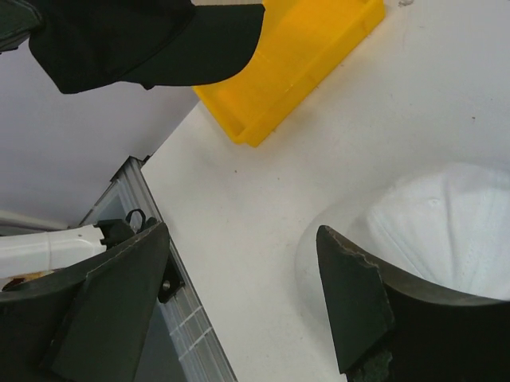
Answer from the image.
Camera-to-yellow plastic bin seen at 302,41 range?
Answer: 654 millimeters.
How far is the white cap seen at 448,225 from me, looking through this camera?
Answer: 193 millimeters.
